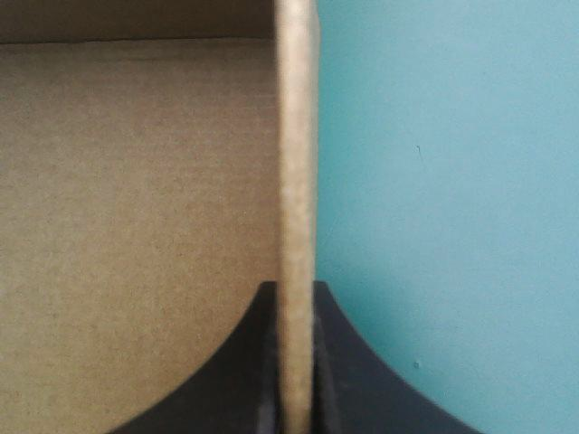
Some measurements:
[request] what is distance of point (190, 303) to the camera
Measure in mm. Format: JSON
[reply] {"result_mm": 175}
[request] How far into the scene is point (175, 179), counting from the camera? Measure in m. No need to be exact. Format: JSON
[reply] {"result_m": 0.18}
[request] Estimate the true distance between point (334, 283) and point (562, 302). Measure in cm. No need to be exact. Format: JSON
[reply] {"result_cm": 16}
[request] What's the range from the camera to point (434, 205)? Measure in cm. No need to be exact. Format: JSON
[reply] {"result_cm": 35}
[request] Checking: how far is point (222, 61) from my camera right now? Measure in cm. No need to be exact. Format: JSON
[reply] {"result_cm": 17}
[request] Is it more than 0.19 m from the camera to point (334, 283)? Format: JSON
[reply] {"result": true}
